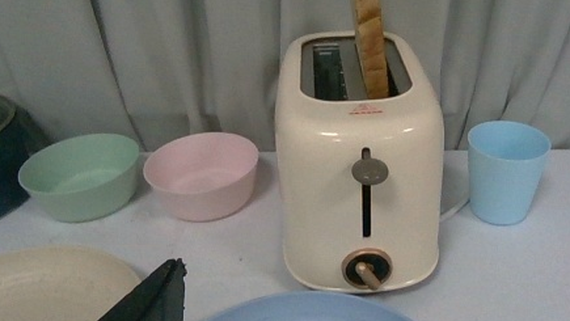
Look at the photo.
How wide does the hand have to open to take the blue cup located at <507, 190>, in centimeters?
6.5

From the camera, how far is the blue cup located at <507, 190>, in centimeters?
48.9

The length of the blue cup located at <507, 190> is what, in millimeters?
102

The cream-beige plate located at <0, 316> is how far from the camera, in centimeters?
42.1

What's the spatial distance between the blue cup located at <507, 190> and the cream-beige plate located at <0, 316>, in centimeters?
45.0

